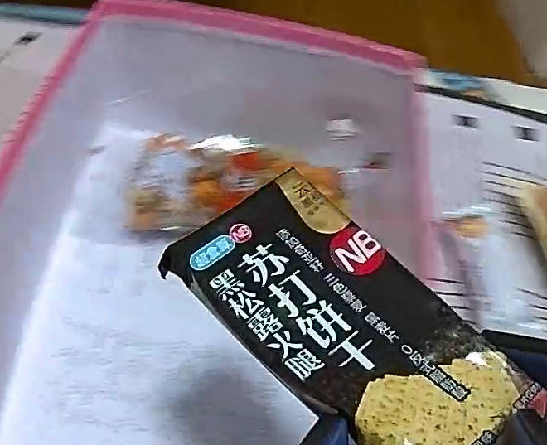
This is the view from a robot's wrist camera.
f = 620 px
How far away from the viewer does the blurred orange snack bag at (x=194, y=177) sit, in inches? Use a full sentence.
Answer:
The blurred orange snack bag at (x=194, y=177) sits 15.4 inches from the camera.
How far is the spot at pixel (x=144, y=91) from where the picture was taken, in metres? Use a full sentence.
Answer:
Measured from the camera, the spot at pixel (x=144, y=91) is 0.418 metres away.
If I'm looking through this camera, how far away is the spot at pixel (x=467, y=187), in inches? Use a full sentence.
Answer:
In camera coordinates, the spot at pixel (x=467, y=187) has a depth of 18.2 inches.
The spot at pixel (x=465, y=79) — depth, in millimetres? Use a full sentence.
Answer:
The depth of the spot at pixel (x=465, y=79) is 589 millimetres.
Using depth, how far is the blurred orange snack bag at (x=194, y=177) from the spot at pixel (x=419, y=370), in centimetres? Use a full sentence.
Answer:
The blurred orange snack bag at (x=194, y=177) and the spot at pixel (x=419, y=370) are 24.9 centimetres apart.
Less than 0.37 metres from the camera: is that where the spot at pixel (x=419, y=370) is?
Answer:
yes
